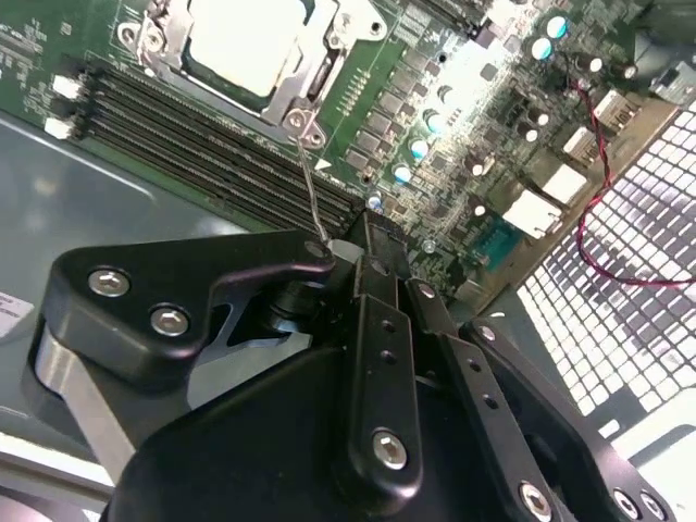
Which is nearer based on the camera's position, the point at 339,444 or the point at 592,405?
the point at 339,444

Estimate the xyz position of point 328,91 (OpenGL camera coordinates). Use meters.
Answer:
(-0.008, 0.078, -0.202)

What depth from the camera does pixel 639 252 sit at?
0.510 feet

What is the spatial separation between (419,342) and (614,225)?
11.6 centimetres

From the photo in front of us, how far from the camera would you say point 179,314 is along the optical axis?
0.243 feet

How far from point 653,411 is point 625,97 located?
0.454 feet

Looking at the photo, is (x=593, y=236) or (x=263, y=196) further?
(x=263, y=196)

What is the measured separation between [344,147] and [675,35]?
0.145 metres

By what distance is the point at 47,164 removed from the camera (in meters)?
0.208

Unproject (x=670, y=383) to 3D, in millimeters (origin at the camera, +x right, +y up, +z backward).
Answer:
(96, -37, -126)

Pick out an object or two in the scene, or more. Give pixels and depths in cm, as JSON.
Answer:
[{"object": "cpu", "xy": [245, 37], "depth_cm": 18.4}]

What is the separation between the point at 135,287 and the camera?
0.074 metres

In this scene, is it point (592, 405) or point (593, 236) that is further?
point (593, 236)

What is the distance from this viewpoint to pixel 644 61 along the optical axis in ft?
0.613

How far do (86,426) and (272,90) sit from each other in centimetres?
16.4

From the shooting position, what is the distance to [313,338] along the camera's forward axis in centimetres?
11.6

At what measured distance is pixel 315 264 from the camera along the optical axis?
0.360 feet

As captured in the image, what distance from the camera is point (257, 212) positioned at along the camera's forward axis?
0.234m
